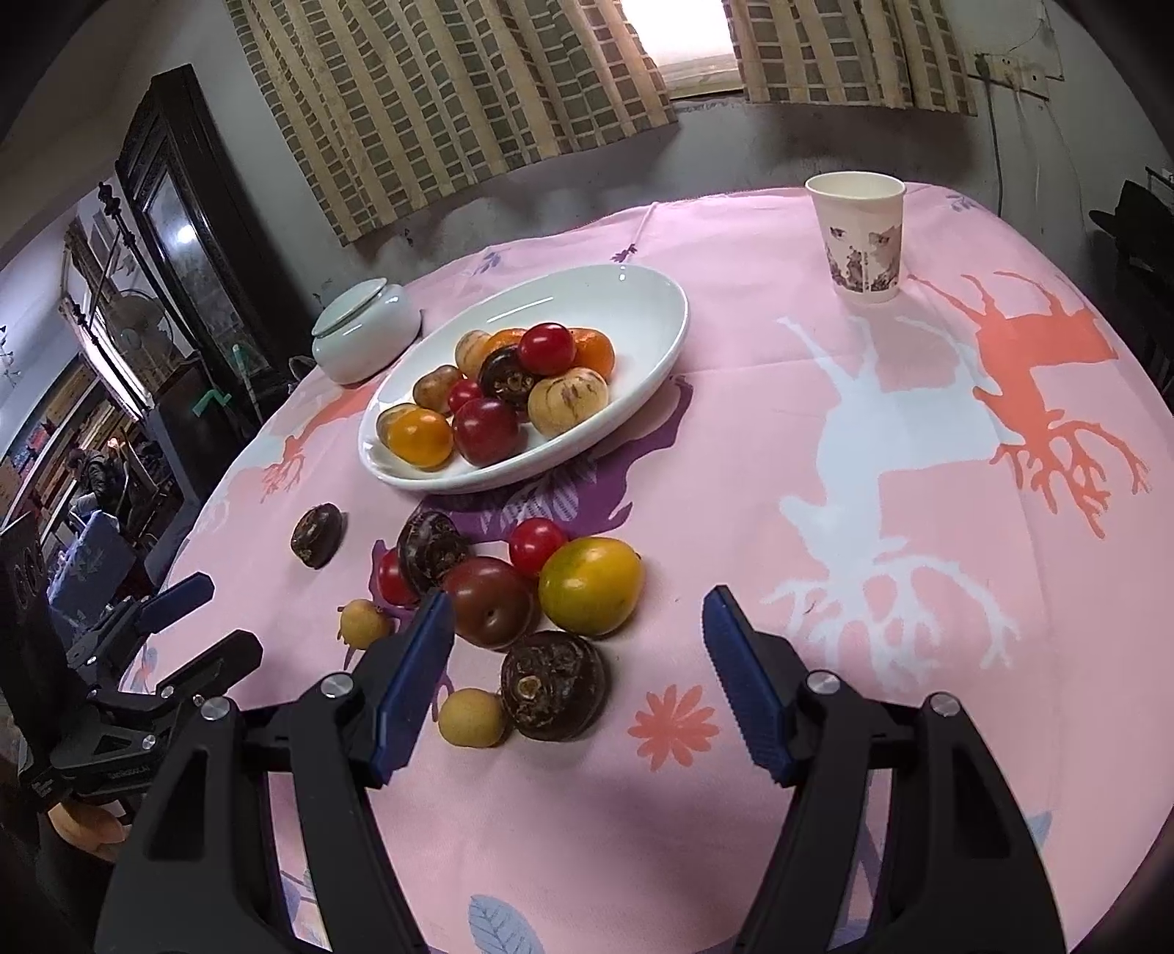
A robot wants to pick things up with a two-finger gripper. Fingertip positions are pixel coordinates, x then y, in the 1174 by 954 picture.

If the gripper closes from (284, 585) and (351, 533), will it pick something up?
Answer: No

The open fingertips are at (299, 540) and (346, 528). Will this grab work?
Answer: Yes

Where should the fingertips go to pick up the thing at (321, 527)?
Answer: [[291, 553], [353, 519]]

